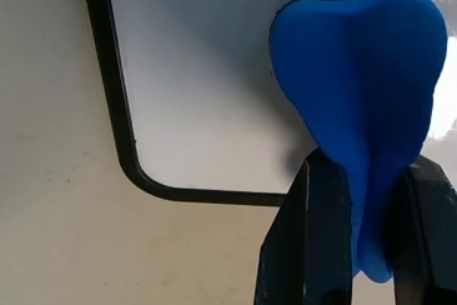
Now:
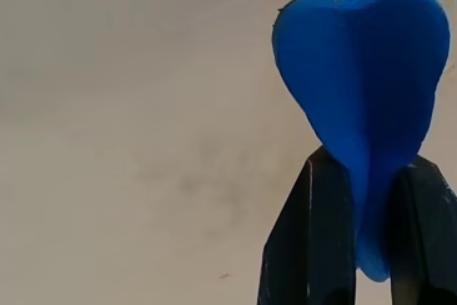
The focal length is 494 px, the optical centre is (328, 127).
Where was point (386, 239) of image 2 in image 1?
on the gripper
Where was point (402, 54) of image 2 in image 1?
moved
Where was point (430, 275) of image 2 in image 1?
on the gripper
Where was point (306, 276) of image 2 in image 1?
on the gripper
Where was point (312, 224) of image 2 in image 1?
on the gripper
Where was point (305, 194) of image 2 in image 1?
on the gripper
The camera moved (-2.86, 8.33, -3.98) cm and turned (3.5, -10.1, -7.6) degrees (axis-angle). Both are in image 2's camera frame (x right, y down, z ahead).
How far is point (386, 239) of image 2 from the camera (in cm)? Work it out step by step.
In image 1: it moves with the camera, so can't triangulate
Depth by eye ≈ 11.6 cm
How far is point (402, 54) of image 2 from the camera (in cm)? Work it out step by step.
In image 1: it moved, so can't triangulate
Depth by eye ≈ 9.8 cm
